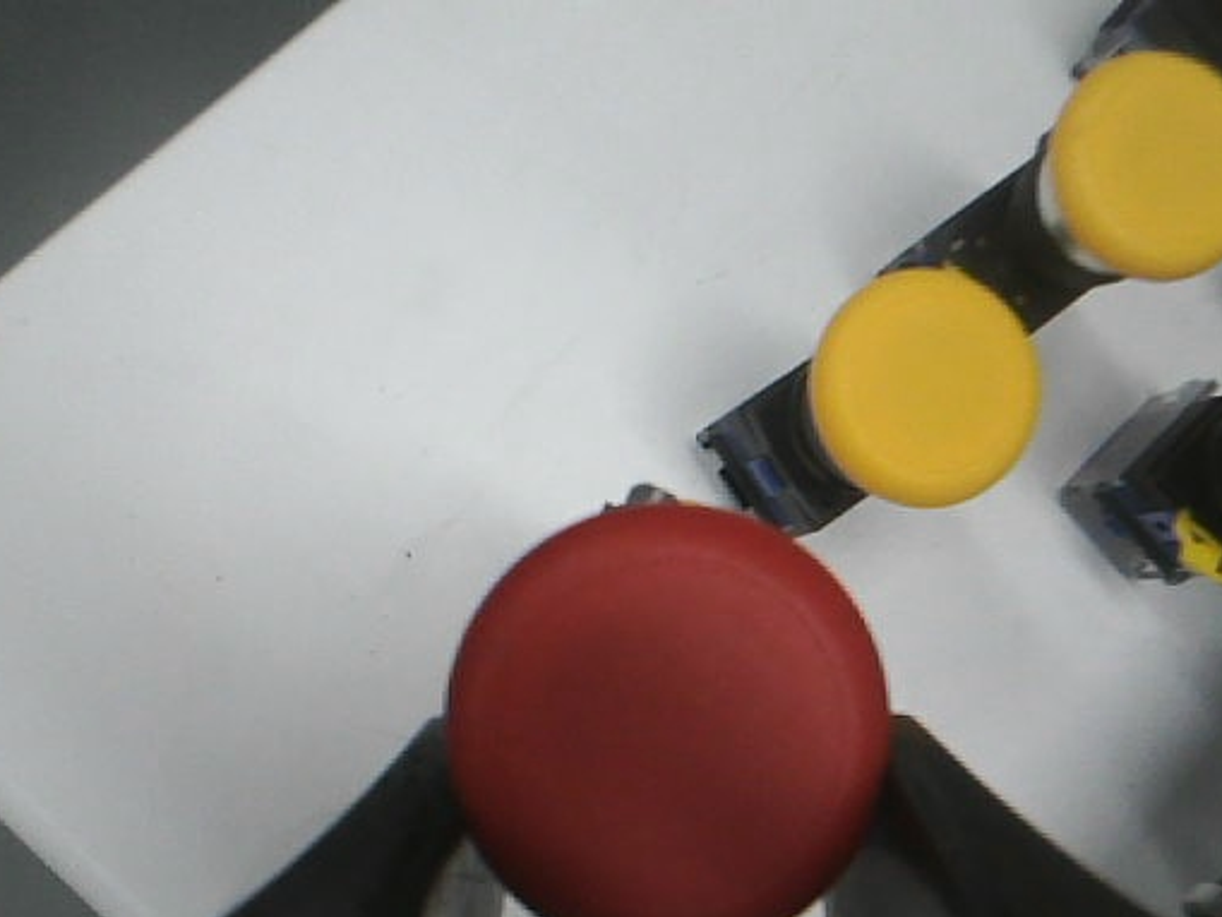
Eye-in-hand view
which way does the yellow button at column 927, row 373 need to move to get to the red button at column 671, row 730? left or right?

Left.

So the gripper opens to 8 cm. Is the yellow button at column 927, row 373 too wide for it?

No.

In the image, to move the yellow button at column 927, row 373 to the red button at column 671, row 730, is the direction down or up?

Down.

